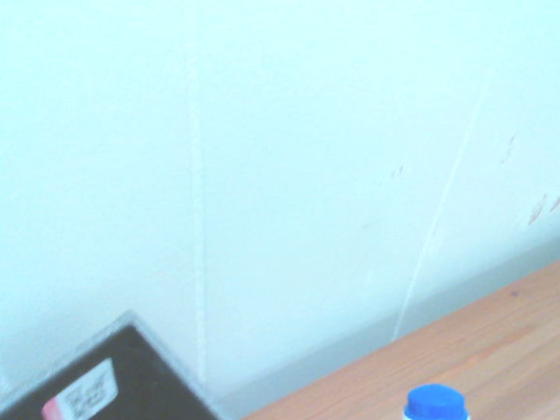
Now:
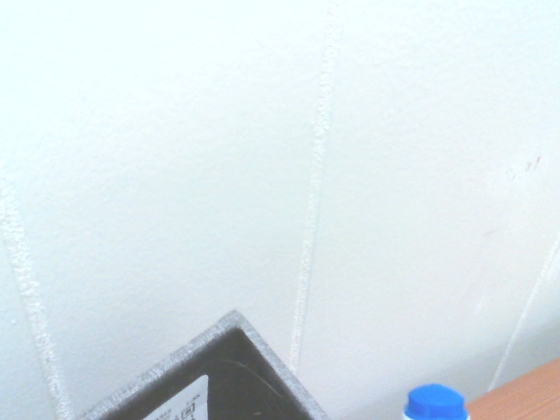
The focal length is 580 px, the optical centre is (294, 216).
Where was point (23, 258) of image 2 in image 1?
out of view
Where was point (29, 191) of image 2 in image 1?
out of view
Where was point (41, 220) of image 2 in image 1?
out of view
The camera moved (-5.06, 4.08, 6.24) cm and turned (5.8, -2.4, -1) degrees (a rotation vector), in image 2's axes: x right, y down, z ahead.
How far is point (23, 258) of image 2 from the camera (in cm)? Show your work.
Same point in image 1: out of view, so can't triangulate
Depth by eye ≈ 22.0 cm
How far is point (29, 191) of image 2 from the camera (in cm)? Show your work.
Same point in image 1: out of view, so can't triangulate
Depth by eye ≈ 20.8 cm
